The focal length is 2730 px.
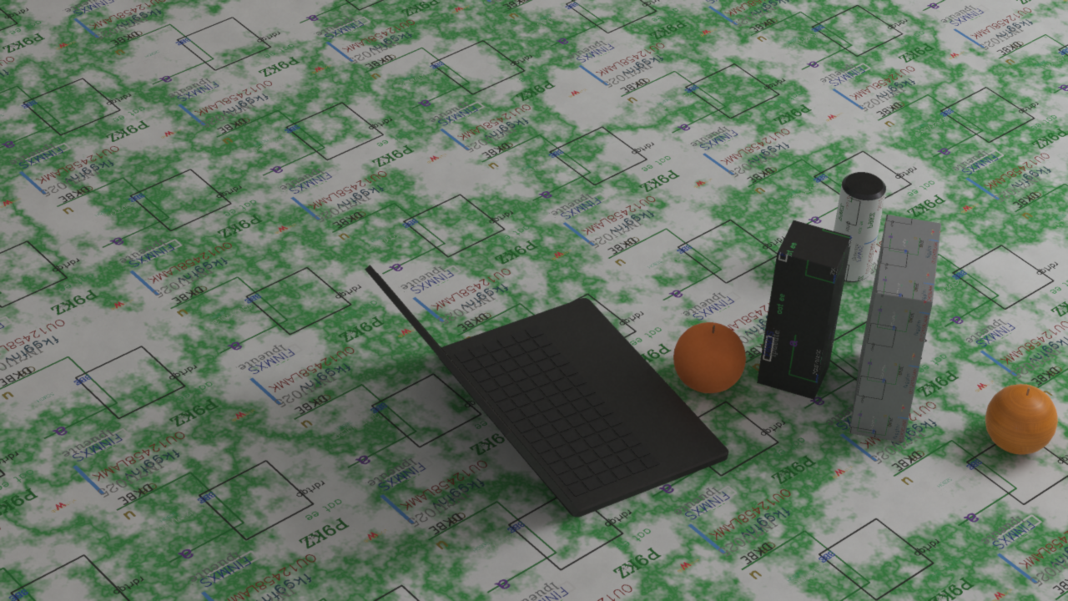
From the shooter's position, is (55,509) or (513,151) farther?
(513,151)

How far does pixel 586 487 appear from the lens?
9.806 ft

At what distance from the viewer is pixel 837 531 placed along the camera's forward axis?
298.0 cm

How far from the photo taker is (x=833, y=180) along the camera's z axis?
3463 millimetres

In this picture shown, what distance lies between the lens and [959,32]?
147.15 inches

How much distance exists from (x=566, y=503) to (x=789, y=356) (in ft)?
1.136

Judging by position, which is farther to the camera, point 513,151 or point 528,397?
point 513,151

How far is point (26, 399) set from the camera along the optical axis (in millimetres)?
3058

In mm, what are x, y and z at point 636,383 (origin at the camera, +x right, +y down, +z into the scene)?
(117, 95, 3126)

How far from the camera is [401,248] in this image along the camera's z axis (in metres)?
3.304

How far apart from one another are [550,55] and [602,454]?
0.784 m

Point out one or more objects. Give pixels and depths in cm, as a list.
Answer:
- laptop (577,404): 309.1 cm

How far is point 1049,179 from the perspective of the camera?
3.494 metres

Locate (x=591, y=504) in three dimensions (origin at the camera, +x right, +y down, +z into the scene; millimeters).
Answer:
(63, 222, 2970)

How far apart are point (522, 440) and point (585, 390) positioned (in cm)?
11.2

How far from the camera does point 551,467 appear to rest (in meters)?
3.009

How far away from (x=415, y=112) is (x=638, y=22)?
375mm

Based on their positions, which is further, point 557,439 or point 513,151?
point 513,151
